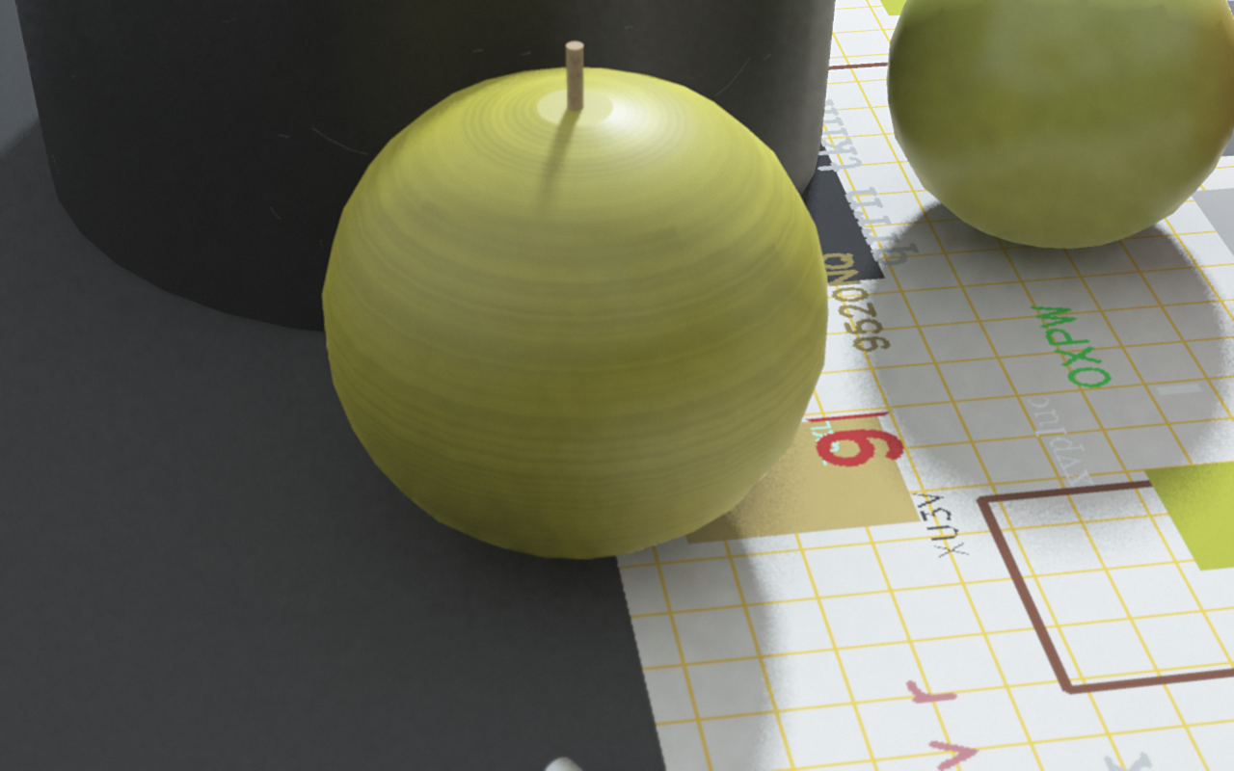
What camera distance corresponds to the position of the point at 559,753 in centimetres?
31.7

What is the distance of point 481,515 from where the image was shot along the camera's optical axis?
32.3 centimetres

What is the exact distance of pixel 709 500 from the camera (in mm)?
326

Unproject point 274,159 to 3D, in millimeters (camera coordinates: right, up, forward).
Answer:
(-60, 40, 381)

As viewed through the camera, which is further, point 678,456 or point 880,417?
point 880,417

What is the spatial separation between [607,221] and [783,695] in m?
0.077

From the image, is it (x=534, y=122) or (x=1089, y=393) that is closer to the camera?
(x=534, y=122)

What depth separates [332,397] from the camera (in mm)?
387

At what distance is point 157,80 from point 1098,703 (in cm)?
19.2

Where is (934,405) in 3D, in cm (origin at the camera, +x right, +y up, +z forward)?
(5.7, -0.4, 38.6)

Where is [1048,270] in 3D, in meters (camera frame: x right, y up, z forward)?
(0.084, 0.022, 0.421)

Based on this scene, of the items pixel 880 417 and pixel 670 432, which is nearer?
pixel 670 432

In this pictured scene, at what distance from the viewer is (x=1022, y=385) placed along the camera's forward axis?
39.1cm

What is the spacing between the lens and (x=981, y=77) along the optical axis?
39.2 centimetres

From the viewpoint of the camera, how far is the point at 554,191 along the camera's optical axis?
309 mm

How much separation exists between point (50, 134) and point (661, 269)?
0.170m

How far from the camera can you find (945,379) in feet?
1.286

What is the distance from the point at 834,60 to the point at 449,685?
0.215 metres

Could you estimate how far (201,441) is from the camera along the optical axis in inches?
14.82

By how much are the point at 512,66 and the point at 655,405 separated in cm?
8.6

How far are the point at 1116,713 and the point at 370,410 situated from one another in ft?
0.395
